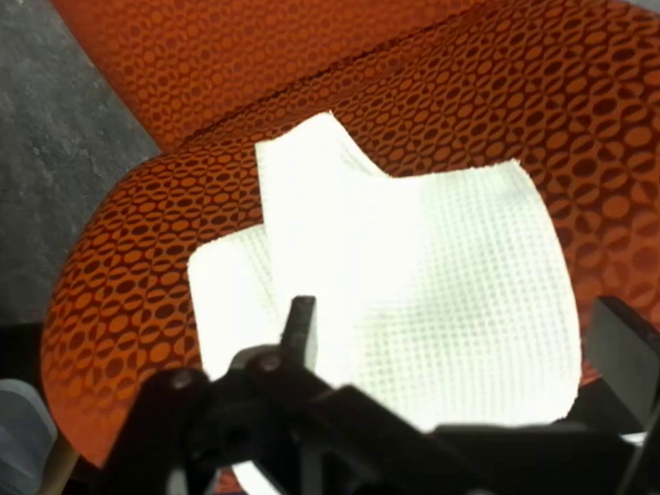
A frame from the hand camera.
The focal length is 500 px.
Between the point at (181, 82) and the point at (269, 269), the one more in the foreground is the point at (269, 269).
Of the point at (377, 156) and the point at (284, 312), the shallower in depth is the point at (284, 312).
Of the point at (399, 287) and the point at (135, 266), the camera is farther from the point at (135, 266).
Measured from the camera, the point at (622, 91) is 28.7 centimetres away.
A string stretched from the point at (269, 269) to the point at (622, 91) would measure 22.9 centimetres.
